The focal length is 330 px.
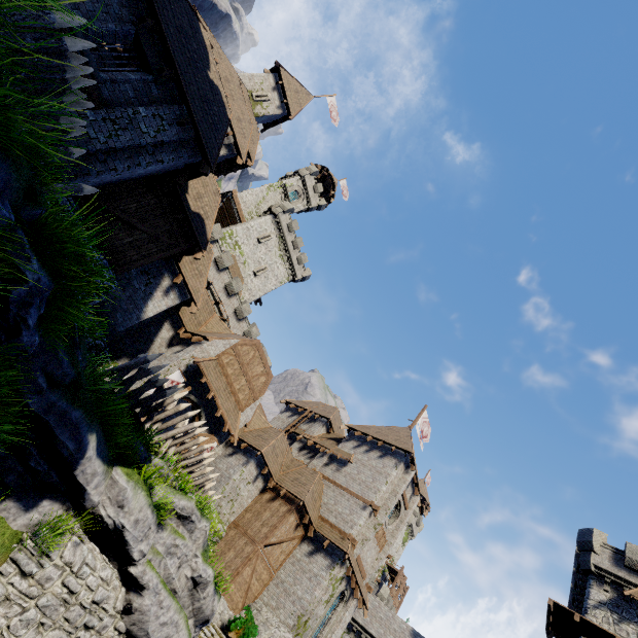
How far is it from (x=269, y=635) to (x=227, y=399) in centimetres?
1308

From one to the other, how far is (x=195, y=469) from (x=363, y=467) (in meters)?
16.4

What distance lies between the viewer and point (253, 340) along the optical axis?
71.3 feet

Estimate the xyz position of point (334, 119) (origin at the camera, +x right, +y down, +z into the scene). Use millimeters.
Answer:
(1749, -21332, 35506)

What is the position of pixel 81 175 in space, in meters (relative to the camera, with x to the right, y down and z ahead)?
(-6.72, -4.07, 9.48)

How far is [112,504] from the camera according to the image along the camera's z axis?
8604 millimetres

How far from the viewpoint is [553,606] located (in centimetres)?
2192

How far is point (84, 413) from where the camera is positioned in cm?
698

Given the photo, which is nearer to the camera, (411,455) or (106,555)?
(106,555)

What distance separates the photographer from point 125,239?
1301cm

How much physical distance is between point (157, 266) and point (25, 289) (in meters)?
14.3

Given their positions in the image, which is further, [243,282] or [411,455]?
[243,282]

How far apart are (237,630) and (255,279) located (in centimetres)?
3596

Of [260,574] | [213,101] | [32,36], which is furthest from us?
[260,574]

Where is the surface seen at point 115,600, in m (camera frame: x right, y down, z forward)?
(-5.61, 7.78, 9.10)

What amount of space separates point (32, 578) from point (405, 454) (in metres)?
24.8

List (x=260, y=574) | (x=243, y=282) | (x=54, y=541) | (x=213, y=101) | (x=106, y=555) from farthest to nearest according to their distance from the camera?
1. (x=243, y=282)
2. (x=260, y=574)
3. (x=213, y=101)
4. (x=106, y=555)
5. (x=54, y=541)

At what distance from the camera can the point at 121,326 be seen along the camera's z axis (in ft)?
52.6

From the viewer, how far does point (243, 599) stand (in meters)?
19.5

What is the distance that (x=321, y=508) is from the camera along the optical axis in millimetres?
24748

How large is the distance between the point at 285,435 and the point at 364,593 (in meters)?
12.4

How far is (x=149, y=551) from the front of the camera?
385 inches
